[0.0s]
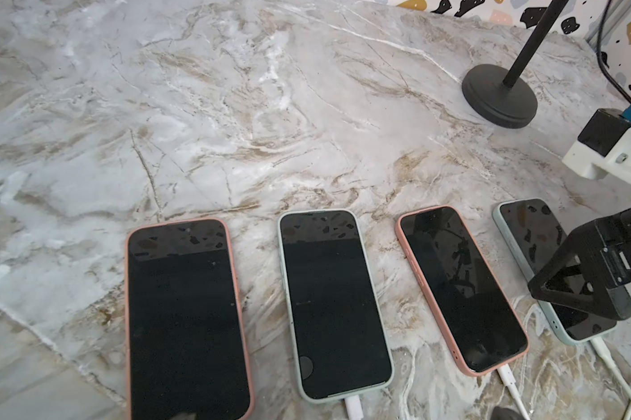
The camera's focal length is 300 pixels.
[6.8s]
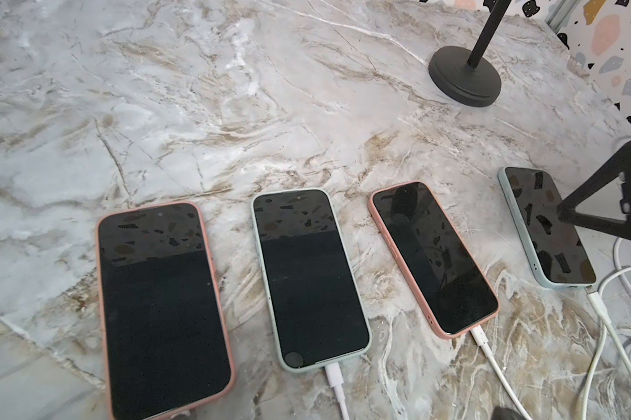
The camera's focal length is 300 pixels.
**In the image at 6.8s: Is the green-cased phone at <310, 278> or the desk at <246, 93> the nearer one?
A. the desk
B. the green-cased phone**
B

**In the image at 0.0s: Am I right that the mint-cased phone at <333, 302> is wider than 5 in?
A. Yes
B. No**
B

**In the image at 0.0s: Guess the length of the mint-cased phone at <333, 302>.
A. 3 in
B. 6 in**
B

